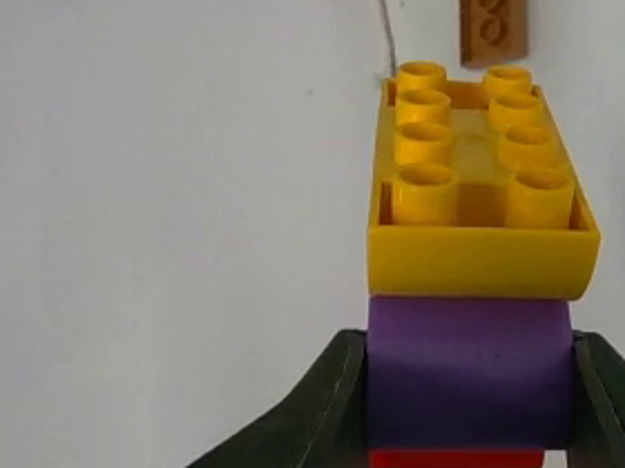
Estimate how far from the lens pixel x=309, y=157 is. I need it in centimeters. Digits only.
49.0
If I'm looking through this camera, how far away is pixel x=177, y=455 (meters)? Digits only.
0.549
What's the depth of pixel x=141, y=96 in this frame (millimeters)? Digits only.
611
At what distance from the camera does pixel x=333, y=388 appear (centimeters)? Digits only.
11.8
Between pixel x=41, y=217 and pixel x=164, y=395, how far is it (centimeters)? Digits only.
20.1
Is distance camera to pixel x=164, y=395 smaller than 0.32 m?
No.
